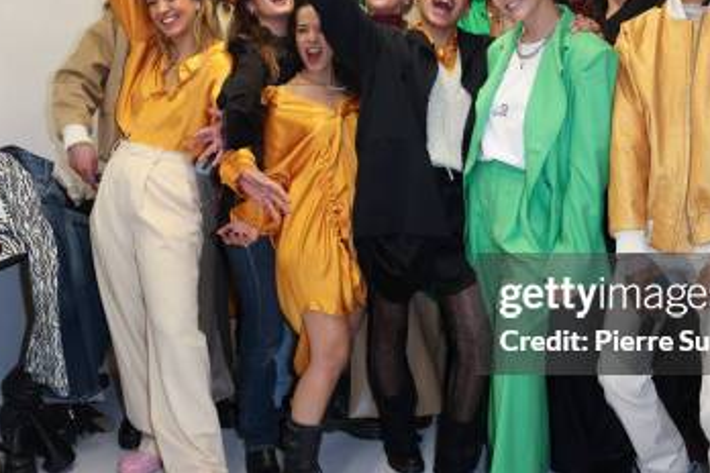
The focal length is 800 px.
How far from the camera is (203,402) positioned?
2.48 m

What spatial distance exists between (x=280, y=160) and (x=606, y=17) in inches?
51.5

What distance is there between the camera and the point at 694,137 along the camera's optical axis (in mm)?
1930

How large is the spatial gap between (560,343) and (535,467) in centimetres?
34

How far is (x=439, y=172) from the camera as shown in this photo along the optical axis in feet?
7.44

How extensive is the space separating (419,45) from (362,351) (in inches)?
45.2

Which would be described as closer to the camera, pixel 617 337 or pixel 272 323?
pixel 617 337

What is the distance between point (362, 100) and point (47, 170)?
140cm

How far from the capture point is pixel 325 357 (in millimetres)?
2383

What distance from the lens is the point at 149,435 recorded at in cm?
280

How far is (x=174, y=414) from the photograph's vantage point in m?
2.47

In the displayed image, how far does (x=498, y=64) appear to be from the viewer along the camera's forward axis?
7.16 ft

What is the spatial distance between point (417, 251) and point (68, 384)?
1.32 metres

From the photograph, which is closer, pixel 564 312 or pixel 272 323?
pixel 564 312

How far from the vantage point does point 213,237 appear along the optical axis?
105 inches

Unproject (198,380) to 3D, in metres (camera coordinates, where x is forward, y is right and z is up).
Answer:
(2.47, -0.47, -0.43)

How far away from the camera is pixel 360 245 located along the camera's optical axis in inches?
90.5

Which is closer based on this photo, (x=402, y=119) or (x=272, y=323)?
(x=402, y=119)

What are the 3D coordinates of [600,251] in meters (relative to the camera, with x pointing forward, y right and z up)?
(2.13, 0.65, -0.04)

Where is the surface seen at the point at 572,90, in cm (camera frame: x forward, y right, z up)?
(207, 57, 38)

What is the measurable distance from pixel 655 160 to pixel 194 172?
135 centimetres
